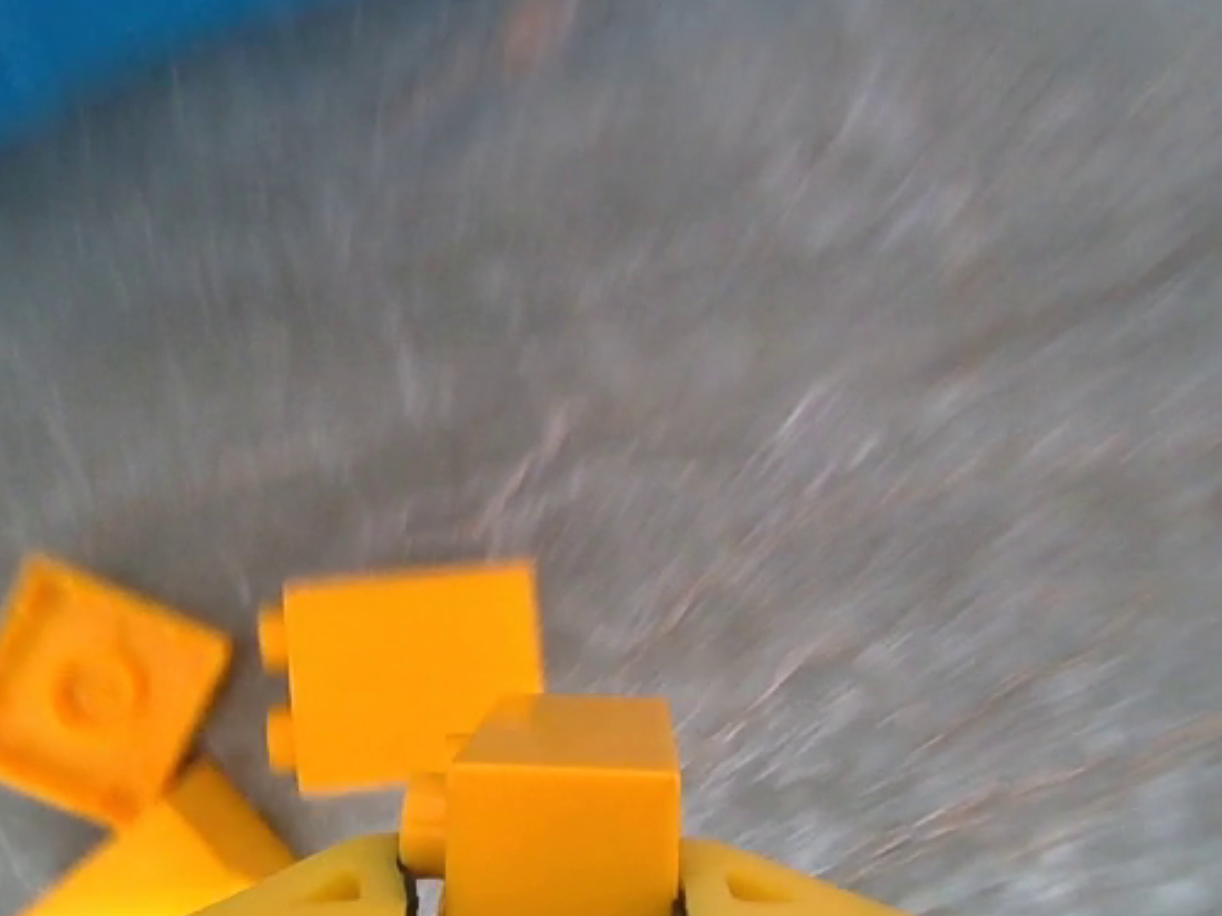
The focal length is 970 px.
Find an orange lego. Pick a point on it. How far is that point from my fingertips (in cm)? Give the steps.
Where the fingertips would meet: pixel (543, 895), depth ≈ 9.4 cm
Orange lego: pixel (89, 694), depth ≈ 14.4 cm
Forward = object depth - fingertip depth = 14.4 - 9.4 = 5.0 cm
Right of the fingertips ≈ -6.8 cm
Down from the fingertips ≈ -1.1 cm
Distance = √(forward² + right² + down²) = √(5.0² + (-6.8)² + (-1.1)²) = 8.5 cm
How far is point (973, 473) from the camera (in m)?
0.18
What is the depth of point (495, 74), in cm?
17.1
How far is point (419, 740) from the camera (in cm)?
14.7
